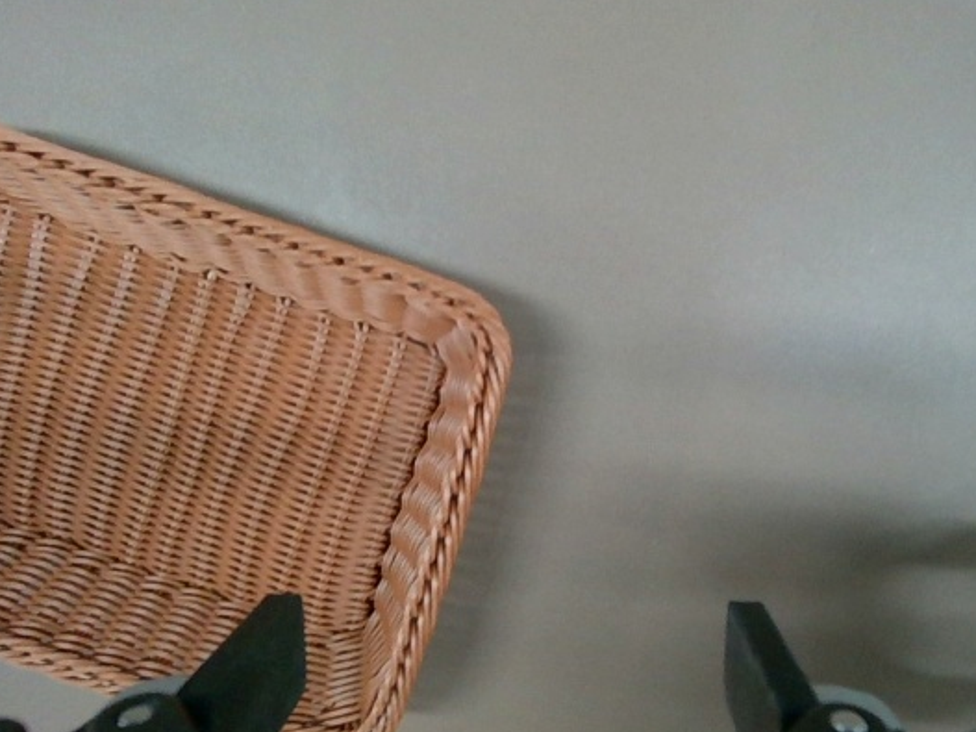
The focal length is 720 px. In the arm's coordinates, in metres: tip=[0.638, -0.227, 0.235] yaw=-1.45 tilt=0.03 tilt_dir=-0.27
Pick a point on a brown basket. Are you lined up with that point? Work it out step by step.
Brown basket: pixel (228, 406)
Going straight down, the gripper lands at: (539, 452)
Gap right in the image ≈ -0.170 m
Gap up in the image ≈ 0.030 m
Image right, in the arm's axes = (cos(yaw), sin(yaw)) = (cos(-1.45), sin(-1.45)) = (0.121, -0.993)
Image up, in the arm's axes = (-sin(yaw), cos(yaw)) = (0.993, 0.121)
Move = gap right * image right + gap up * image up = -0.170 * (0.121, -0.993) + 0.030 * (0.993, 0.121) = (0.009, 0.172) m
Goal = tip + move = (0.638, -0.227) + (0.009, 0.172) = (0.647, -0.055) m
Distance to move = sqrt(0.009^2 + 0.172^2) = 0.172 m
Lined up (within 0.02 m)? 0.172 >= 0.02, so no
